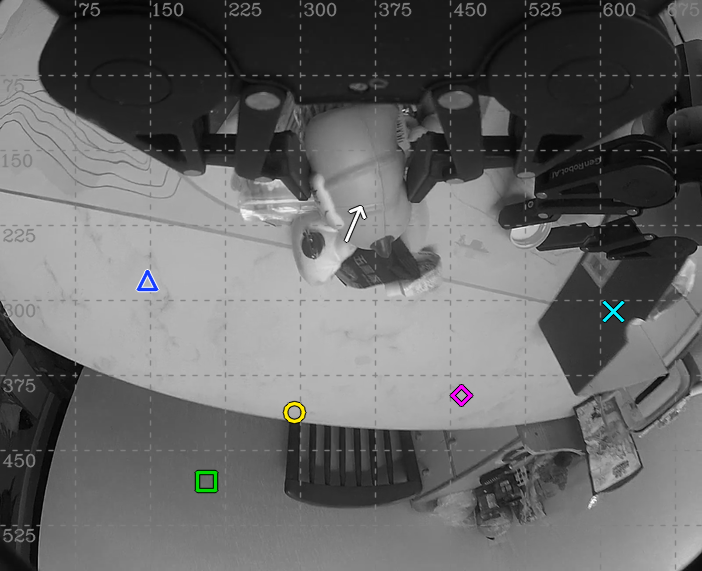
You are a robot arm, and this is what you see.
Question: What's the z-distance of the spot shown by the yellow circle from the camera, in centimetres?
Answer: 43.0 cm

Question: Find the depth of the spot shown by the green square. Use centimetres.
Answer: 80.0 cm

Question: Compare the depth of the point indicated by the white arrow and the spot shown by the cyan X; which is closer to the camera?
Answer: the point indicated by the white arrow

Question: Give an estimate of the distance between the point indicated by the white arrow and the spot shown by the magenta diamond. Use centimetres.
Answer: 40.5 cm

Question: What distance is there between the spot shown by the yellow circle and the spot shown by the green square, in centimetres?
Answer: 71.0 cm

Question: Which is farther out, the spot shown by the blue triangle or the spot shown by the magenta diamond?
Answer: the spot shown by the magenta diamond

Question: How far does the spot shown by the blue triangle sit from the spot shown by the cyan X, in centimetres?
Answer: 44.5 cm

